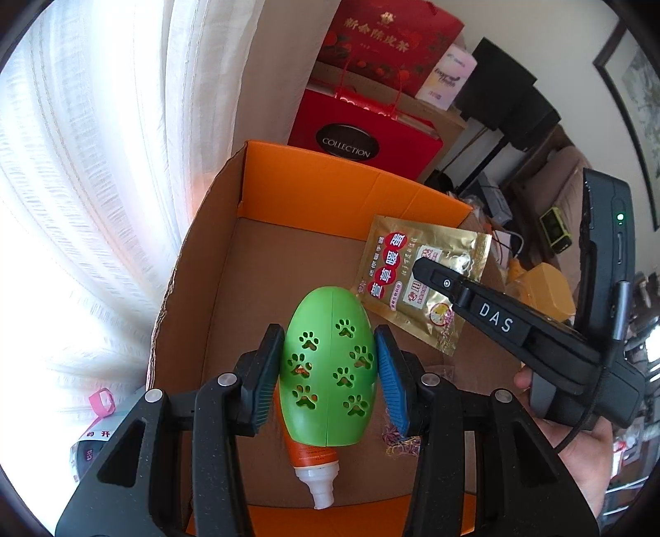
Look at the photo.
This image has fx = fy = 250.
> What is the distance between the camera and the surface at x=418, y=95? Use a full sentence.
The distance from the camera to the surface at x=418, y=95 is 0.438 m.
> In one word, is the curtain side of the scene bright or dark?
Bright
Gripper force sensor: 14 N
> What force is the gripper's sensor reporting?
The gripper's sensor reports a force of 14 N.
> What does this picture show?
A black two-fingered gripper holds a green object with paw-print cutouts over an open cardboard box containing a gold packet and an orange item with a white tip.
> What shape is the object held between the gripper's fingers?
Oval, like an egg
